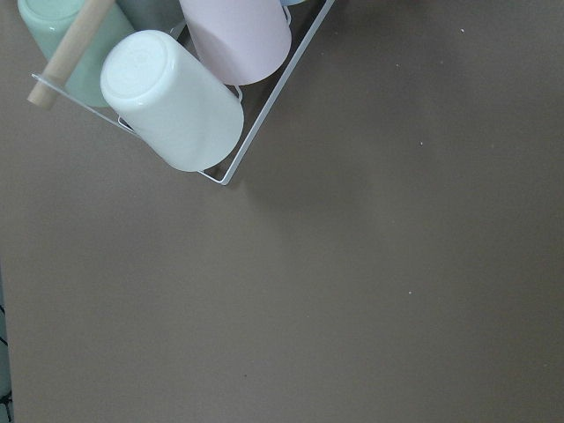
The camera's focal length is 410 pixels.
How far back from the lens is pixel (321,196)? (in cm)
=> Its depth is about 38.6 cm.
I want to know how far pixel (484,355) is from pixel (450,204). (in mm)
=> Around 132 mm.
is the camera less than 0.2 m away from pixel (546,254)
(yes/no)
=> no
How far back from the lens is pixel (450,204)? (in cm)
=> Its depth is about 36.3 cm.
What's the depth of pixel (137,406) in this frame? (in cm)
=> It's roughly 39.9 cm from the lens.
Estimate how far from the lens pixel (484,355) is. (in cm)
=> That's 34.6 cm.
